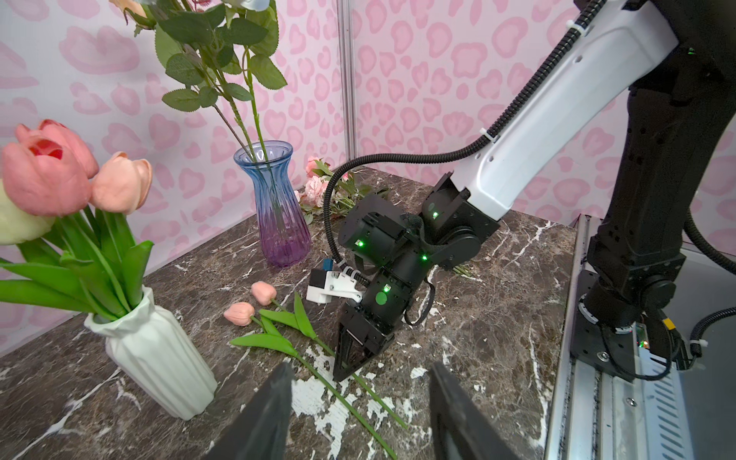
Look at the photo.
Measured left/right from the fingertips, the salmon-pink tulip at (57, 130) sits 22.1cm to the left.
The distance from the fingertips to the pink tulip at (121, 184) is 21.2cm.
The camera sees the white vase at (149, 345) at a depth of 25.7cm.
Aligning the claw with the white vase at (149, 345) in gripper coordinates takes 21.0cm to the left and 12.5cm down.
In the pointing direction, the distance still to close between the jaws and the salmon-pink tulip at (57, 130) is 13.7cm.
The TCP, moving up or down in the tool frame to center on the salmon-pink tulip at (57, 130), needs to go 6.4cm up.
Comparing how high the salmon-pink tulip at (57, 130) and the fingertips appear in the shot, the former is higher.
